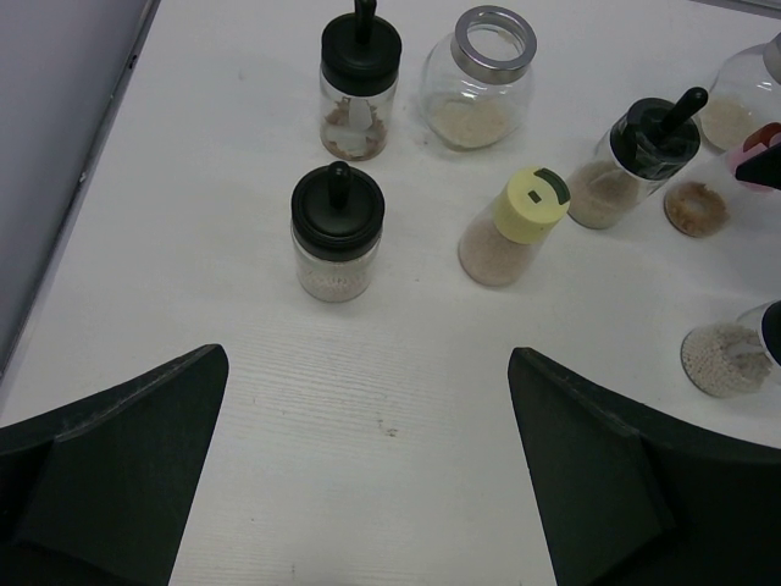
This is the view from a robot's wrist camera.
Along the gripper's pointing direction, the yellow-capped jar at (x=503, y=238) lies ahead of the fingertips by eighteen centimetres.
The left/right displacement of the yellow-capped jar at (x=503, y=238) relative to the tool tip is nine centimetres right.
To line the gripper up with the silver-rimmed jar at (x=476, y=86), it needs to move eight centimetres right.
